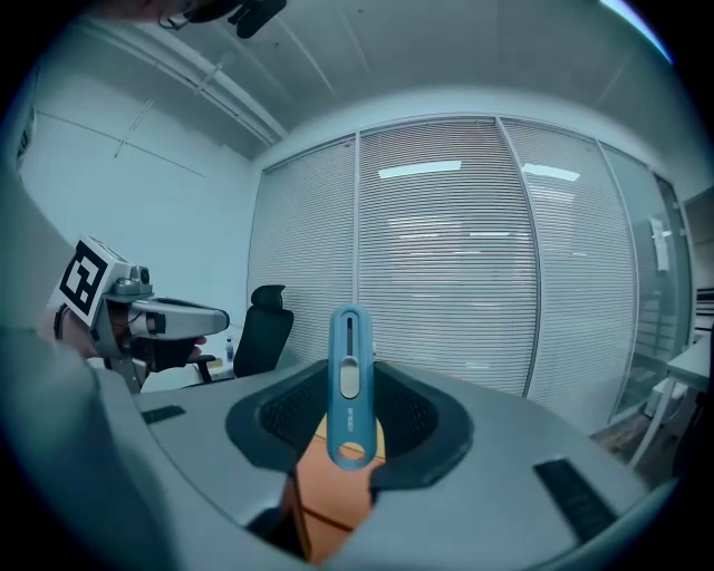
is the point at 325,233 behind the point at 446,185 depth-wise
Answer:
Yes
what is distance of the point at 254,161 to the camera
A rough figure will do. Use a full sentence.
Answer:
The point at 254,161 has a depth from the camera of 1.59 metres.
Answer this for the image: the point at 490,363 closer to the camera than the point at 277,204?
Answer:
Yes
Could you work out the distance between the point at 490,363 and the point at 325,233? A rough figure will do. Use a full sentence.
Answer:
The point at 490,363 and the point at 325,233 sit about 1.33 metres from each other.
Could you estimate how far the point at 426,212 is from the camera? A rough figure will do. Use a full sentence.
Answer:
From the viewpoint of this photo, the point at 426,212 is 0.91 metres away.
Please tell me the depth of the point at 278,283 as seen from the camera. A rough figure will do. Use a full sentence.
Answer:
The point at 278,283 lies at roughly 1.31 metres from the camera.
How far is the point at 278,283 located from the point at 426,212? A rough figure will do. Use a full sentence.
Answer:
The distance separating the point at 278,283 and the point at 426,212 is roughly 1.21 metres.
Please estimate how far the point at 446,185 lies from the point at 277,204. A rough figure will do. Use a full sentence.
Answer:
As the crow flies, the point at 446,185 to the point at 277,204 is 1.38 metres.
